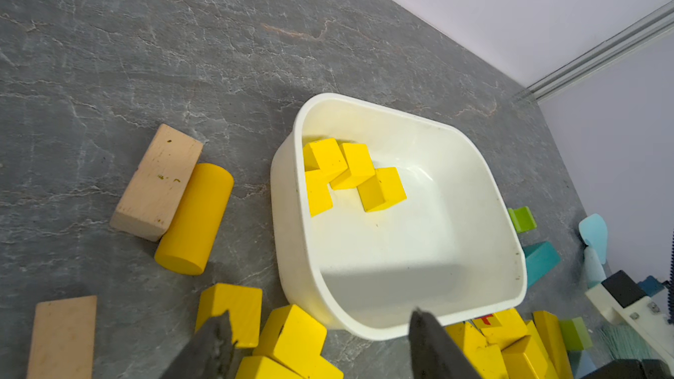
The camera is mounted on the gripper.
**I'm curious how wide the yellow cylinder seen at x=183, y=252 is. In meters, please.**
Approx. 0.027 meters

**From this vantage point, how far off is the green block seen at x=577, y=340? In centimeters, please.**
Approx. 38.6 centimeters

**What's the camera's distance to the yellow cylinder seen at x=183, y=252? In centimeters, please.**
Approx. 19.3 centimeters

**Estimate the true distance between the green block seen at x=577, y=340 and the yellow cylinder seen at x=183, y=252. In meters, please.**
Approx. 0.450 meters

